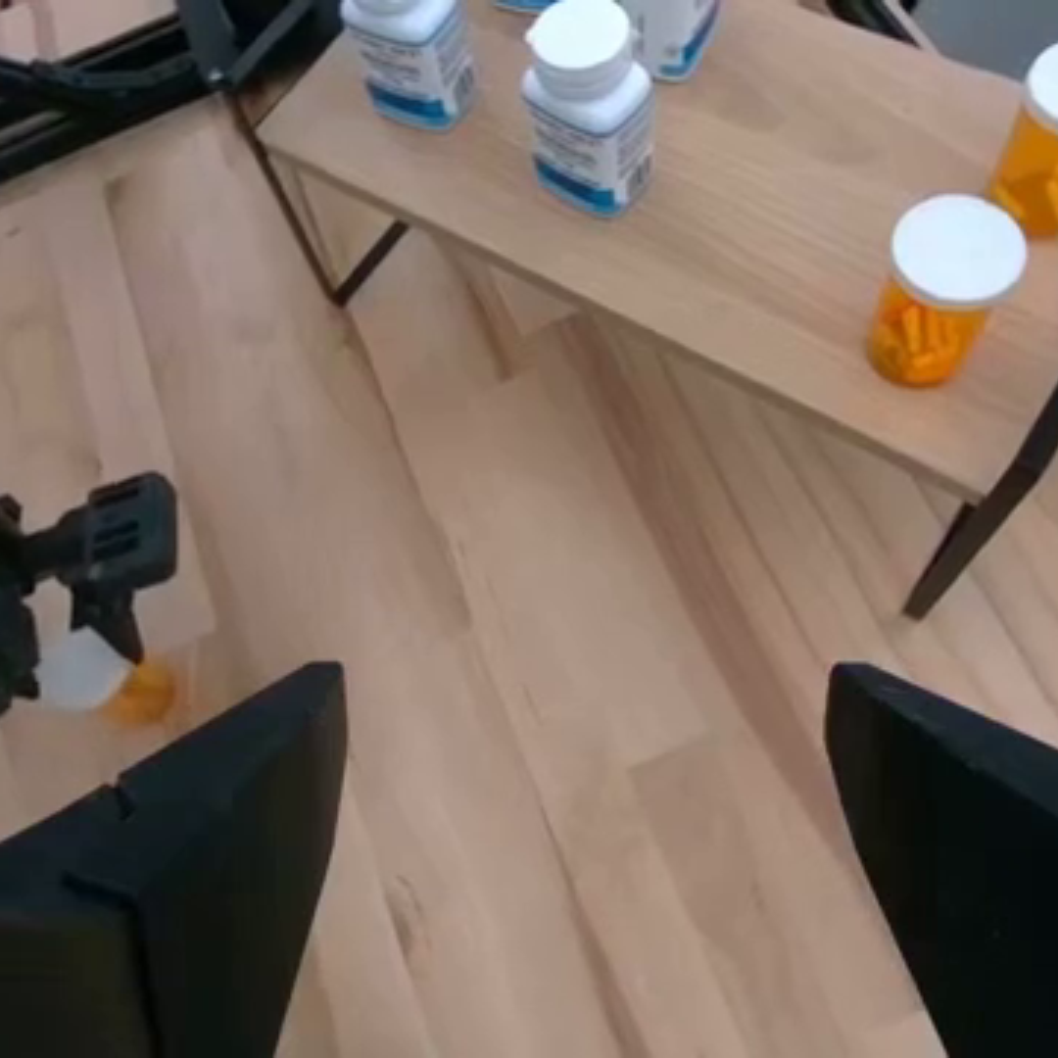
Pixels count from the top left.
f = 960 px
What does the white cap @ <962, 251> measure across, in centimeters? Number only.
4.5
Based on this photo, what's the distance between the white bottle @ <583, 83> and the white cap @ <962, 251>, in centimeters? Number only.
15.6
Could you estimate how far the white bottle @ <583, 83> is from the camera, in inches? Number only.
14.7
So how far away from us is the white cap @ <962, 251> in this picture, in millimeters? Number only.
331
